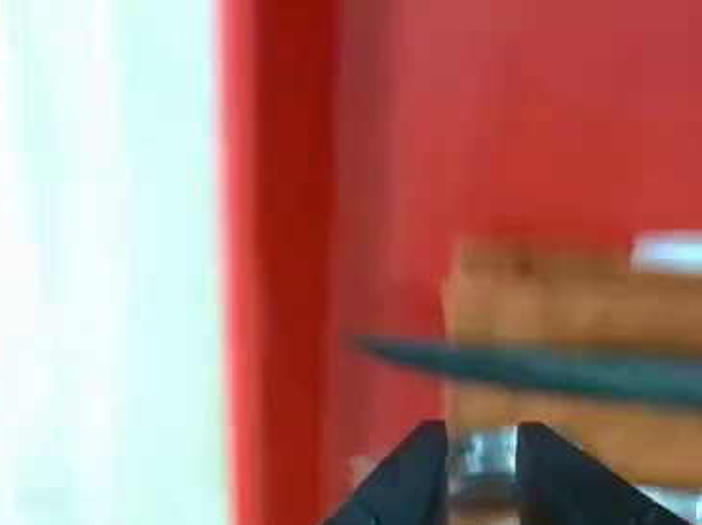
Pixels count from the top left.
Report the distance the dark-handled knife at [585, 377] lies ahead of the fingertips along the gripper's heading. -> 4.1 cm
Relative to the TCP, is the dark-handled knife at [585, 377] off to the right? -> yes
